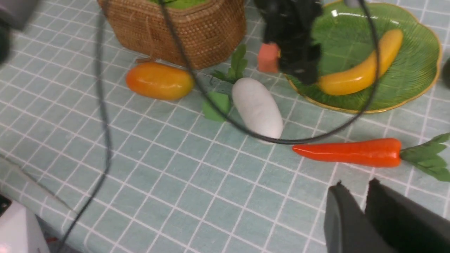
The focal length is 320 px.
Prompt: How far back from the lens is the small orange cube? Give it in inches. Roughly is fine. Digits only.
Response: 22

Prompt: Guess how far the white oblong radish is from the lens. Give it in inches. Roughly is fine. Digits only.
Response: 19

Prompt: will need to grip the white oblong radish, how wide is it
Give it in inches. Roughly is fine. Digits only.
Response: 2

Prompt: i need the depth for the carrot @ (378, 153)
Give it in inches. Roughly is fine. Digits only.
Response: 17

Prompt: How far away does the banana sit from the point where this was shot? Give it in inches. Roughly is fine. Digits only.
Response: 19

